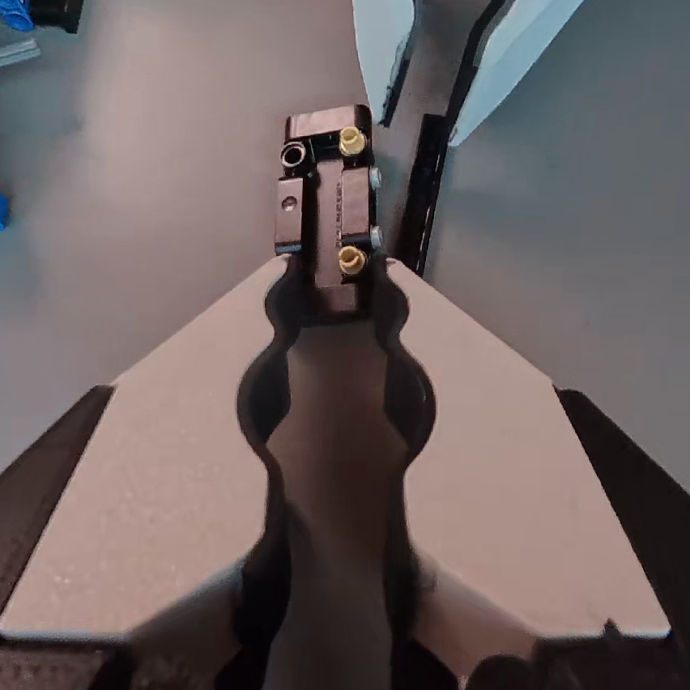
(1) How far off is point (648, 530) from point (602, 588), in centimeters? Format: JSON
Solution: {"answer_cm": 1.1}
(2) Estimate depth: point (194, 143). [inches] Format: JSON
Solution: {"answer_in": 6.9}
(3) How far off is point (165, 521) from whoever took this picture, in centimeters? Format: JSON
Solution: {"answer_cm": 7.5}
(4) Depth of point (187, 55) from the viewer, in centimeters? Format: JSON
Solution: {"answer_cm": 18.4}
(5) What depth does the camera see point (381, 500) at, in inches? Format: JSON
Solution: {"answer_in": 5.8}
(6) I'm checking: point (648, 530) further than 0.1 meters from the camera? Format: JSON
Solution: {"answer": false}
